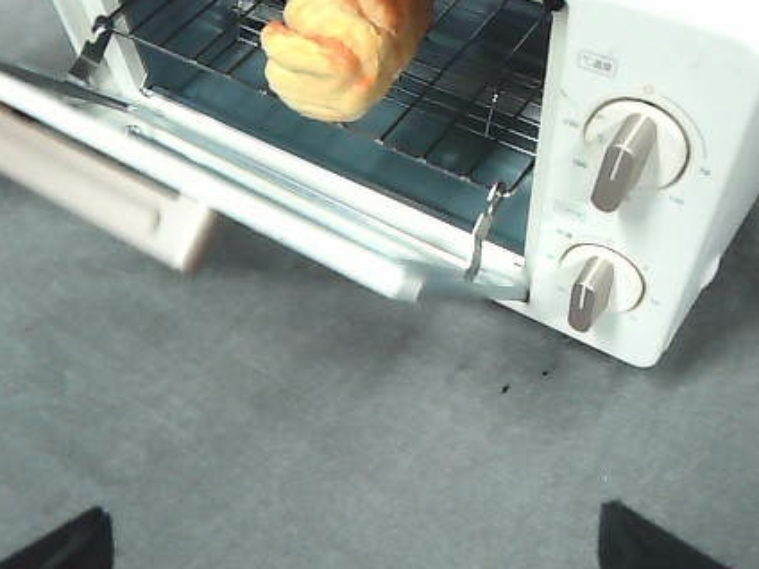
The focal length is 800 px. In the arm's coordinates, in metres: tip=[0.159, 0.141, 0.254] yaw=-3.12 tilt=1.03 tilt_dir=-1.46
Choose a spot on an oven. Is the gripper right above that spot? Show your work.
Oven: at (699, 18)
Going straight down, the gripper lands: below the image
Offset right in the image ≈ 0.096 m
Offset up in the image ≈ 0.167 m
Image right, in the arm's axes = (cos(yaw), sin(yaw)) = (cos(-3.12), sin(-3.12)) = (-1.000, -0.022)
Image up, in the arm's axes = (-sin(yaw), cos(yaw)) = (0.022, -1.000)
Move = offset right × image right + offset up × image up = 0.096 × (-1.000, -0.022) + 0.167 × (0.022, -1.000) = (-0.092, -0.169) m
New position = tip + move = (0.159, 0.141) + (-0.092, -0.169) = (0.067, -0.028) m
Length of the move = √((-0.092)² + (-0.169)²) = 0.192 m
Lined up (within 0.02 m)? 0.192 ≥ 0.02, so no
